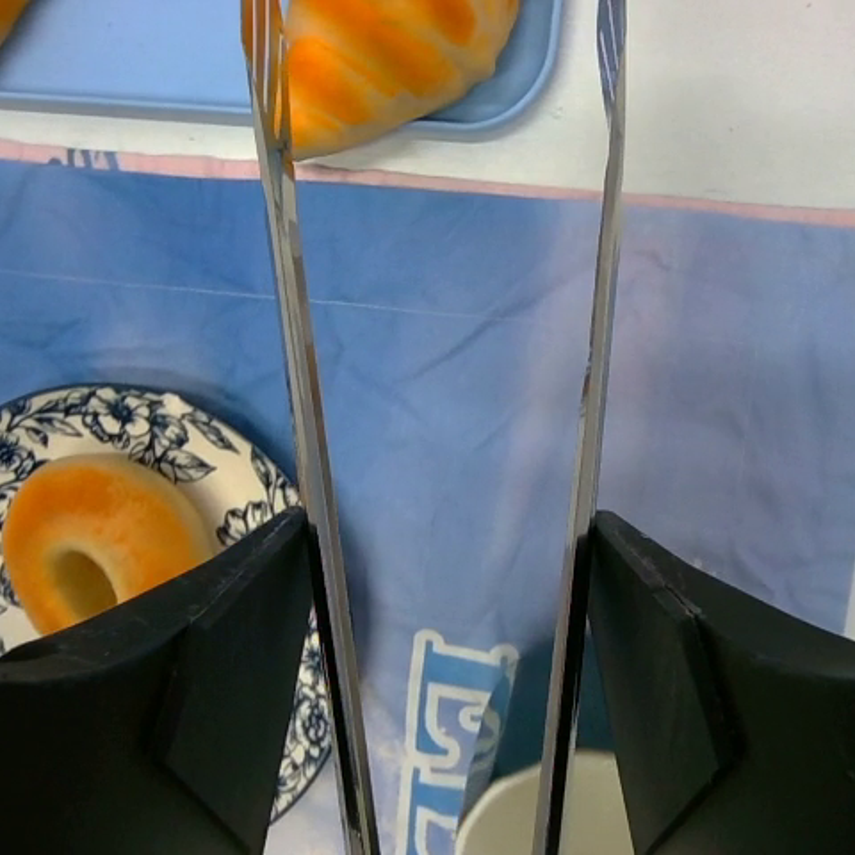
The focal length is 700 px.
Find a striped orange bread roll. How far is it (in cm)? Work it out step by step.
Location: (374, 63)
Edge pixels: (291, 79), (485, 79)
Size in pixels = 485 - 291 = 194 px
True size ≈ 6.9 cm
Distance from the camera = focal length * true size / size in pixels = 700 * 6.9 / 194 = 24.9 cm
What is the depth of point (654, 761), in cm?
9.5
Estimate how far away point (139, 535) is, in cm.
27.1
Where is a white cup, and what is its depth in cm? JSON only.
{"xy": [497, 827], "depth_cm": 20.0}
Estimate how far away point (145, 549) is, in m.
0.27
